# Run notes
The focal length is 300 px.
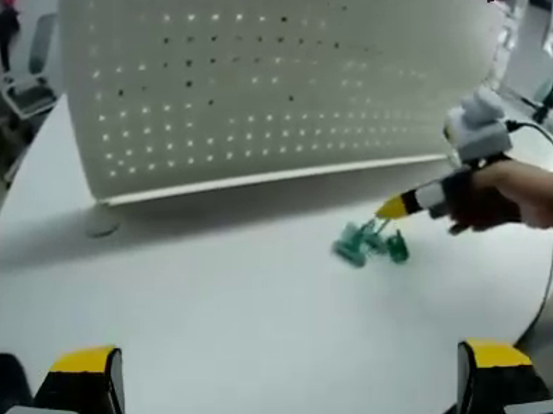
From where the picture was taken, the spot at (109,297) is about two hundred sixty-four millimetres away.
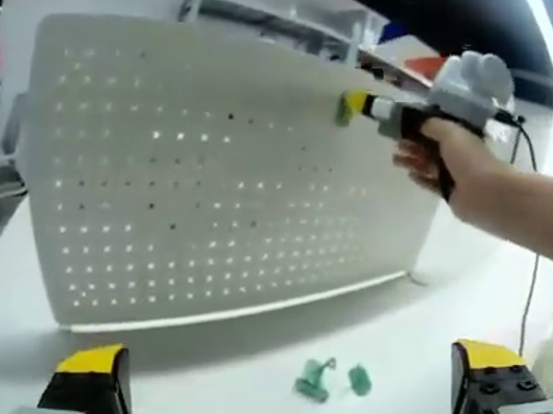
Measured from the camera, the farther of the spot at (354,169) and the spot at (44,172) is the spot at (354,169).
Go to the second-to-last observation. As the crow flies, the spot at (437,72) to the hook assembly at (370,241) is three hundred nineteen millimetres.
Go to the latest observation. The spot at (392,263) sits five hundred eighty-seven millimetres from the camera.
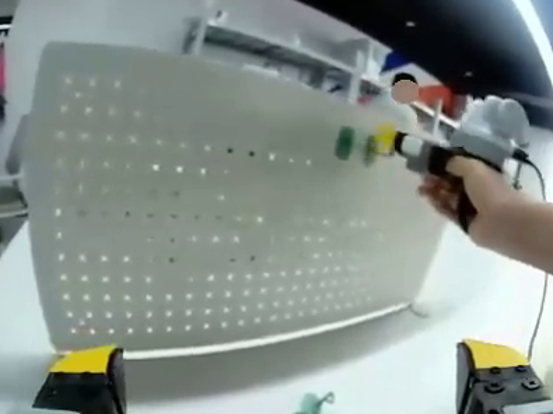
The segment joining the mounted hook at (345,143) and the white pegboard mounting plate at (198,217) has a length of two hundred nine millimetres.
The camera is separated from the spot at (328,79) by three thousand one hundred three millimetres.
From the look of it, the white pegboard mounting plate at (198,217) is three hundred twenty millimetres from the camera.
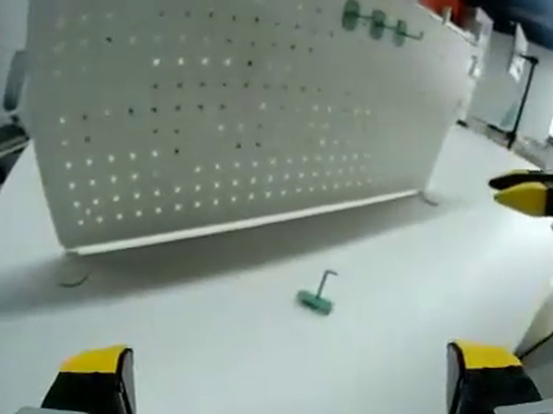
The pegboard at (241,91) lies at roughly three hundred twenty millimetres from the camera.
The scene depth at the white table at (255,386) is two hundred thirty-seven millimetres.
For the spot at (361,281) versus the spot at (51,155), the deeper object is the spot at (361,281).
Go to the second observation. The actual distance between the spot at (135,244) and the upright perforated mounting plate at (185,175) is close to ninety-seven millimetres.
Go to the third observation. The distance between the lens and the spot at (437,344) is four hundred seventy-three millimetres.
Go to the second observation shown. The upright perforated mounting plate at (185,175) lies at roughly three hundred six millimetres from the camera.
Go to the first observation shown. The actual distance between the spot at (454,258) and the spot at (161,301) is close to three hundred seventy-six millimetres.
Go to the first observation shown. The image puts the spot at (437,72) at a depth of four hundred sixteen millimetres.
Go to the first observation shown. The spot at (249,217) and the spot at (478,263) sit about three hundred thirty-five millimetres from each other.
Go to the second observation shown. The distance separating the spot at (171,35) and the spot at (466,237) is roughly one thousand one hundred sixty-six millimetres.
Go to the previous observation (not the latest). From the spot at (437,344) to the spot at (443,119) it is four thousand twenty-six millimetres.
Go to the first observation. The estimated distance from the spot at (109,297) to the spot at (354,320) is two hundred fifty-four millimetres.
